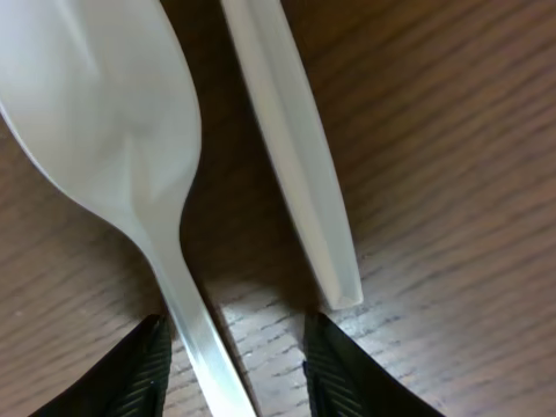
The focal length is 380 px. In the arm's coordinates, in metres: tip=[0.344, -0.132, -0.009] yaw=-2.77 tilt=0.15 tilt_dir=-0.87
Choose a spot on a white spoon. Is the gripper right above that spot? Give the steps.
White spoon: at (80, 58)
Spot straight below the gripper: (230, 334)
Error right in the image: about -0.030 m
Error up in the image: about 0.067 m
Image right, in the arm's axes = (cos(yaw), sin(yaw)) = (cos(-2.77), sin(-2.77)) = (-0.932, -0.363)
Image up, in the arm's axes = (-sin(yaw), cos(yaw)) = (0.363, -0.932)
Move = error right * image right + error up * image up = -0.030 * (-0.932, -0.363) + 0.067 * (0.363, -0.932) = (0.052, -0.052) m
Target = tip + move = (0.344, -0.132) + (0.052, -0.052) = (0.396, -0.184) m
Distance to move = sqrt(0.052^2 + (-0.052)^2) = 0.074 m
Lined up (within 0.02 m)? 0.074 >= 0.02, so no
